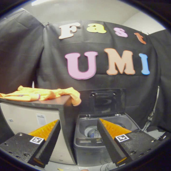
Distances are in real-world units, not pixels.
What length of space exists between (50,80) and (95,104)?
0.500m

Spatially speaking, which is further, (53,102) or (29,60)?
(29,60)

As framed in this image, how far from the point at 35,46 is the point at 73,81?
557mm

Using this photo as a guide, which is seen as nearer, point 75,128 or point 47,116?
point 47,116

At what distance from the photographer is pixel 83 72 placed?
69.9 cm

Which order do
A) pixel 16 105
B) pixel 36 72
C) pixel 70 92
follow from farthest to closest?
pixel 36 72
pixel 70 92
pixel 16 105

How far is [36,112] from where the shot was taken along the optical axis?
0.664ft

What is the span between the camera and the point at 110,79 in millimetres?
696

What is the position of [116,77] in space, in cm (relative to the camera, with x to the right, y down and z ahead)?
(29.9, -8.8, 69.4)

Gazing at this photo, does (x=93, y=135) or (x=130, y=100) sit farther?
(x=130, y=100)

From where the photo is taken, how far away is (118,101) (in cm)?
50.4

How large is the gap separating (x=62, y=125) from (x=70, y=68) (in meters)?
0.594

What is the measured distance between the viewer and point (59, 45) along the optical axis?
0.676 m

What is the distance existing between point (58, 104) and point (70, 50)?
65.9cm

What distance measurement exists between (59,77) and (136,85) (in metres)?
0.797

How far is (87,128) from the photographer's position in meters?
0.458

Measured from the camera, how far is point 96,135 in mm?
439

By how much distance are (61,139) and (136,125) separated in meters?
0.413

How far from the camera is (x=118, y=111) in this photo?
506 mm

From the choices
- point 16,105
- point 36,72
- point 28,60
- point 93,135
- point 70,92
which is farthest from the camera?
point 36,72

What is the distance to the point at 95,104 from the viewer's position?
0.503 m

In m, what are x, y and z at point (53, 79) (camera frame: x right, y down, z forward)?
(-0.307, -0.070, 0.705)

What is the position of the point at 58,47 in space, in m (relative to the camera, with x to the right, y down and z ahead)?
(-0.268, -0.453, 0.679)
